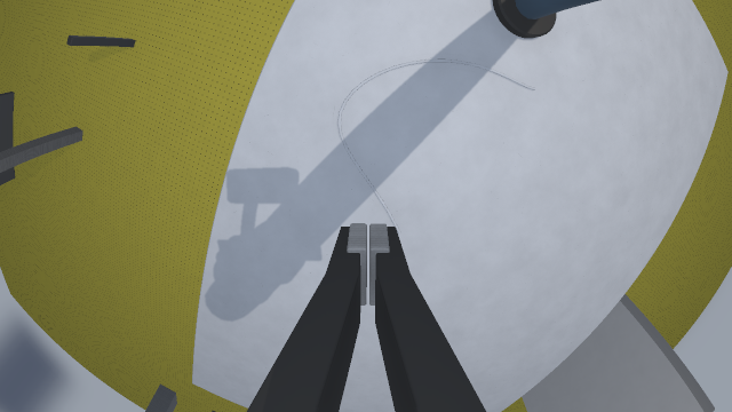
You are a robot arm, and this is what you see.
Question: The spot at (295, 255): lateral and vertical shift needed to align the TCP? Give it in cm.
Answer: 11.1 cm left, 17.9 cm down.

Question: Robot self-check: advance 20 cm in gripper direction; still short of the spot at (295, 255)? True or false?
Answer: True.

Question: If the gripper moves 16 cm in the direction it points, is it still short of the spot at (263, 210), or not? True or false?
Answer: True.

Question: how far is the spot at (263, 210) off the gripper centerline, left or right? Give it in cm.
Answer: 15.1 cm left.

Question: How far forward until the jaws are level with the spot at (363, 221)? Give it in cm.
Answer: 26.8 cm.

